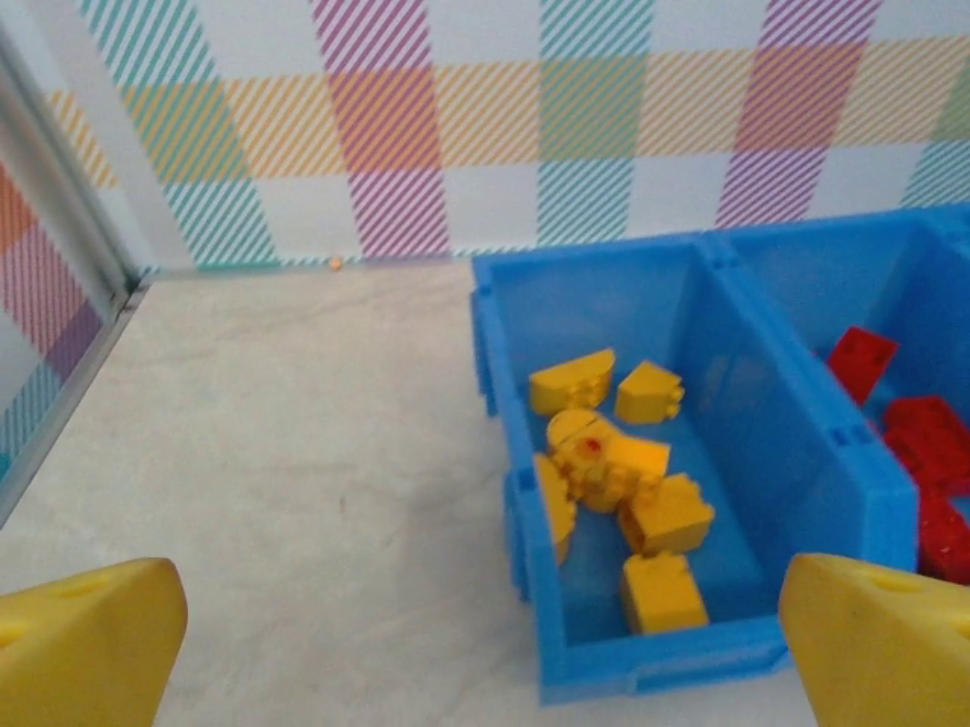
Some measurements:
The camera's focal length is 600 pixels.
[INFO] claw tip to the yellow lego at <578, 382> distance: 320 millimetres
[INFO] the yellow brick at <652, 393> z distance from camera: 394 millimetres
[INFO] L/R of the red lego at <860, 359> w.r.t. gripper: right
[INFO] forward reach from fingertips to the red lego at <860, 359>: 288 millimetres
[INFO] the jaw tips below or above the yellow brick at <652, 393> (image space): below
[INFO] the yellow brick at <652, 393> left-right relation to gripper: right
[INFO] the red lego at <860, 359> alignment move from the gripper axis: right: 257 millimetres / down: 97 millimetres
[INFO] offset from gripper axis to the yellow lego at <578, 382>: right: 69 millimetres / down: 116 millimetres
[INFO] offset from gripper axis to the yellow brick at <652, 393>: right: 117 millimetres / down: 117 millimetres
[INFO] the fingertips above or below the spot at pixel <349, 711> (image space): above
